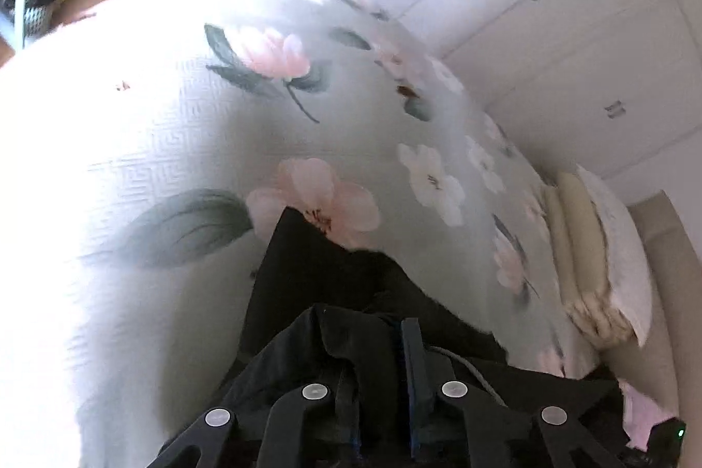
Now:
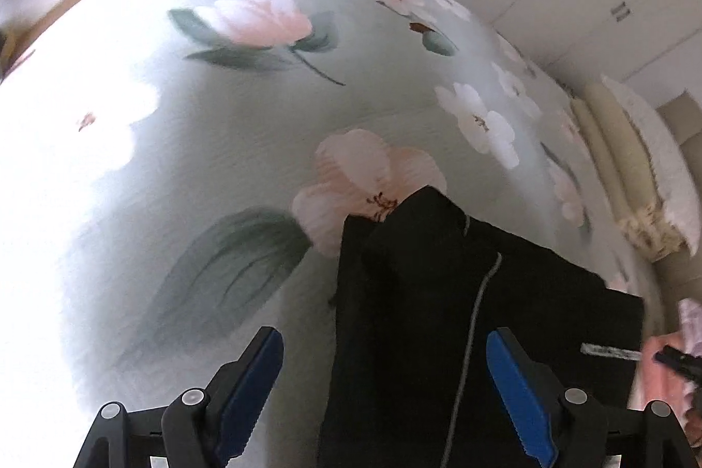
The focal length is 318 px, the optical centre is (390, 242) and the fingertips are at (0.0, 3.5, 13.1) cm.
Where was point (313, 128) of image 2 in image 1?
[281, 148]
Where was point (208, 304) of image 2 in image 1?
[164, 242]
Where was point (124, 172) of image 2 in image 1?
[136, 134]
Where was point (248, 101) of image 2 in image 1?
[239, 114]
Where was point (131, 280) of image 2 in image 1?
[116, 207]
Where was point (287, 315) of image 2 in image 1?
[218, 270]
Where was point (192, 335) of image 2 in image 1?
[145, 258]
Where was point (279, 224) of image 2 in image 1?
[233, 206]
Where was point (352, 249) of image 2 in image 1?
[279, 236]
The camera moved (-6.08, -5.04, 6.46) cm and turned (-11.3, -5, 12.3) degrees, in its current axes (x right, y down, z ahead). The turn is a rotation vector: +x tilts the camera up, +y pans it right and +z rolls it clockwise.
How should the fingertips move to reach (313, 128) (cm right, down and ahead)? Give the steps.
Same point in image 1: (281, 148)
Lens distortion: too large to triangulate
Depth by eye ≈ 30.8 cm
Right of the camera ≈ -8.0 cm
Down from the camera ≈ -11.8 cm
From the fingertips = (right, down, depth) - fingertips = (-8.0, -11.8, 30.8) - (0.0, 3.5, 13.1) = (-8.0, -15.3, 17.7) cm
If I closed now, would that point be between the fingertips? no
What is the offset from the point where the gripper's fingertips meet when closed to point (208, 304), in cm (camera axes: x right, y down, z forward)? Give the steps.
Same point in image 1: (164, 242)
Lens distortion: significant, but it mostly cancels in the depth
Corrected for the turn = (164, 242) rotated by (11.3, 5, -12.3) degrees = (201, 224)
Parallax in y = 224 - 304 = -80 px
Pixels from centre = 224 - 242 = -18 px
Depth = (focal length * move down - pixels from centre * move ahead) / parallax = (318 * (-5.04) - (-18) * 6.46) / (-80) = (-1602.72 - (-116.28)) / (-80) = -1486.44 / (-80) = 18.6 cm
Right of the camera ≈ -12.2 cm
Down from the camera ≈ 4.1 cm
From the fingertips = (right, down, depth) - fingertips = (-12.2, 4.1, 18.6) - (0.0, 3.5, 13.1) = (-12.2, 0.6, 5.5) cm
If I closed now, would that point be between the fingertips? no
